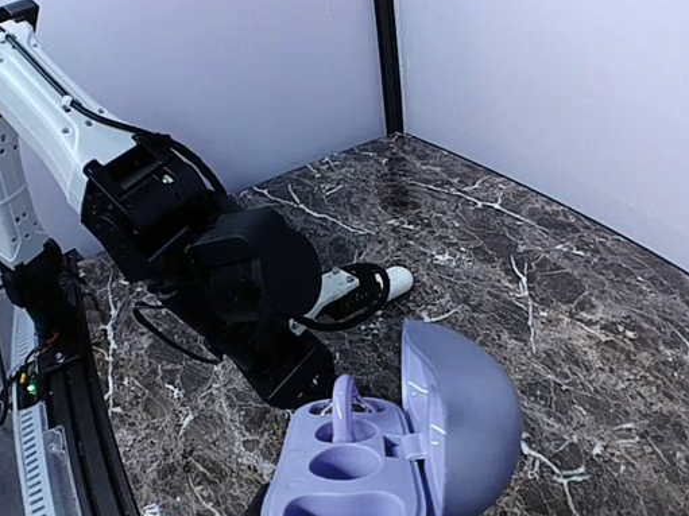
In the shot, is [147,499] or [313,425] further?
[147,499]

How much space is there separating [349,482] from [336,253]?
1.878 ft

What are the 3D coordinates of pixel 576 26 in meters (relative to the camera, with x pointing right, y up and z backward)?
(0.333, 0.335, -0.551)

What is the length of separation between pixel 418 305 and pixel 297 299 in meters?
0.282

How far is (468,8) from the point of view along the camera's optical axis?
70.6cm

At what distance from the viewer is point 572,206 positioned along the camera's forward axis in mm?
693

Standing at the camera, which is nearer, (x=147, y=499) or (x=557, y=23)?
(x=147, y=499)

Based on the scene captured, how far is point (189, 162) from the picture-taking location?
32.5 cm

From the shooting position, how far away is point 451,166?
0.827 m

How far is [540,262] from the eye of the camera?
57.7 cm

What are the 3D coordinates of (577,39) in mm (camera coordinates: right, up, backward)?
(336, 317, -559)

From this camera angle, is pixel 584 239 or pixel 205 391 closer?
pixel 205 391

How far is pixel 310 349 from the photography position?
0.357m

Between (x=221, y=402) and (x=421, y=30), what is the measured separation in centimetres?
75.8

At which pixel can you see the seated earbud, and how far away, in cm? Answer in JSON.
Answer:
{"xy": [345, 410], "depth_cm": 9.4}

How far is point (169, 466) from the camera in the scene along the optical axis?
1.294ft

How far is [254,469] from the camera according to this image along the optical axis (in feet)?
1.273

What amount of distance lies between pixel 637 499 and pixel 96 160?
0.501 m
